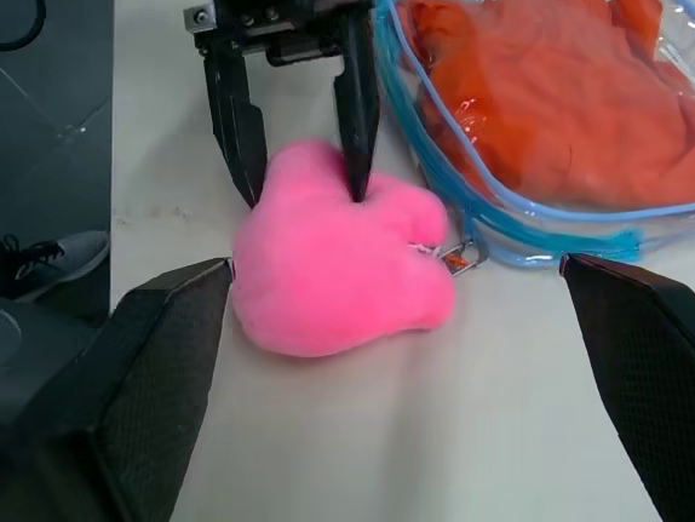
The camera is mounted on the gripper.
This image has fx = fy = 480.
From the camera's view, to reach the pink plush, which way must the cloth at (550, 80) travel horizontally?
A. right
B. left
B. left
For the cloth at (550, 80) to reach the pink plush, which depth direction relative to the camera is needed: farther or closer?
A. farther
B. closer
B. closer
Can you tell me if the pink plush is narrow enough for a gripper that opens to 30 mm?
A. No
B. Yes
A. No
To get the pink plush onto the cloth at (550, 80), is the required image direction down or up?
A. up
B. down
A. up
